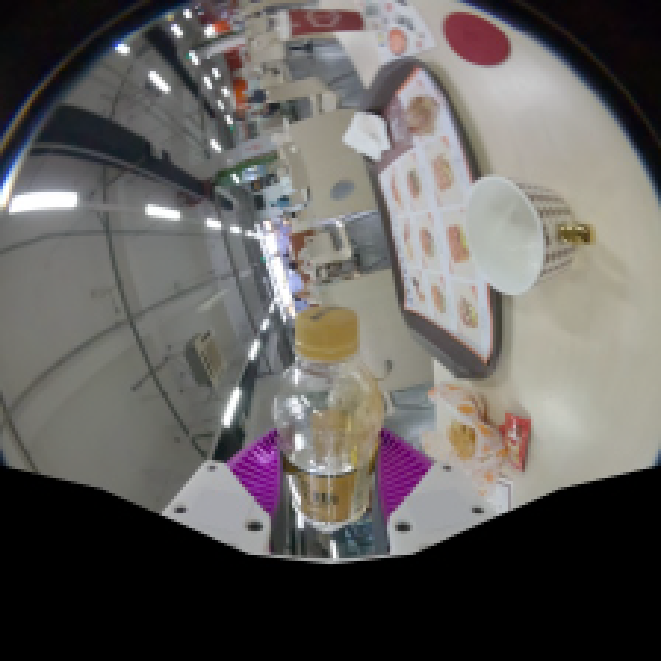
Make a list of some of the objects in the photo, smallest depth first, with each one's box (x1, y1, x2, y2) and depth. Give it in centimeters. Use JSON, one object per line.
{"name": "white patterned cup", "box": [466, 174, 596, 295], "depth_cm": 11.4}
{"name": "red sauce packet", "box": [499, 413, 531, 472], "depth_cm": 21.9}
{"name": "orange food wrapper", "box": [428, 384, 508, 496], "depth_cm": 28.7}
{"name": "crumpled white napkin", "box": [342, 112, 390, 162], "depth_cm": 33.7}

